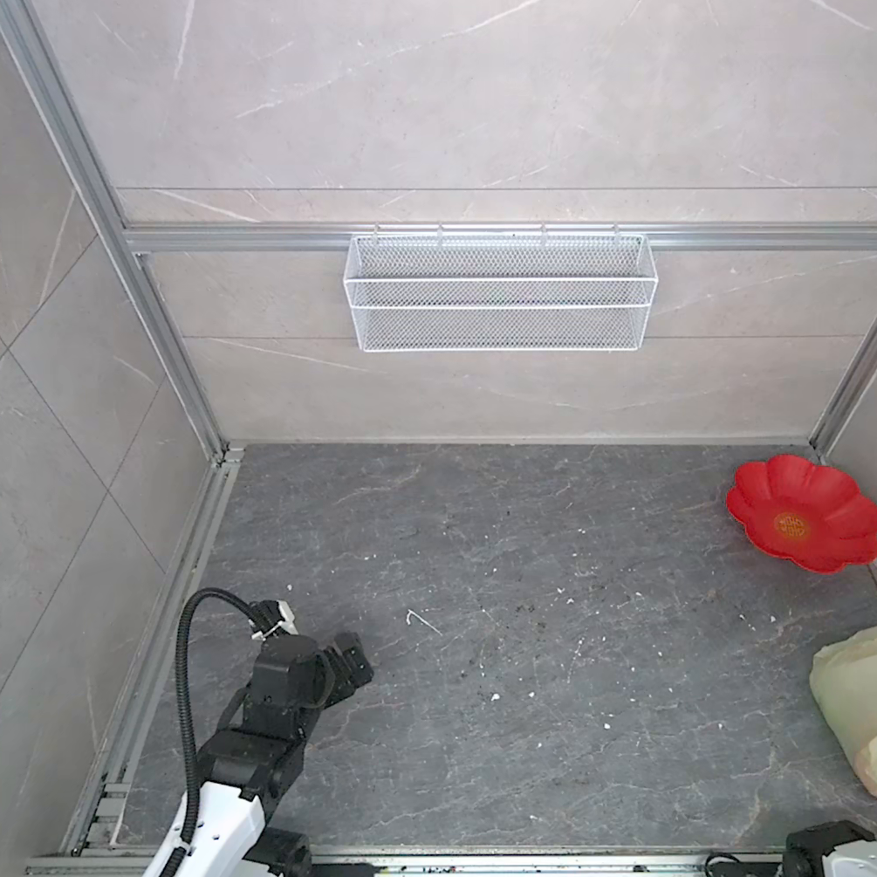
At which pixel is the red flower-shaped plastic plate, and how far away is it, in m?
(811, 515), 1.124 m
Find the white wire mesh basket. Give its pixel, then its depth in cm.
(598, 299), 89.8 cm
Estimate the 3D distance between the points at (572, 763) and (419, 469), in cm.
58.2
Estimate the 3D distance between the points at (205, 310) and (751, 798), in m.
1.09
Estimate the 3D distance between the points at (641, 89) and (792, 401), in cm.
64.1
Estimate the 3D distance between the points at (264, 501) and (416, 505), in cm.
27.4
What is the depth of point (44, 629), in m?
0.81
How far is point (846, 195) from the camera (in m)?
0.91
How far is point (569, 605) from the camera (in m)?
1.01
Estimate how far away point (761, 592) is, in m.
1.03
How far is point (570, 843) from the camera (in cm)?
79.7
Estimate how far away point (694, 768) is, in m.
0.86
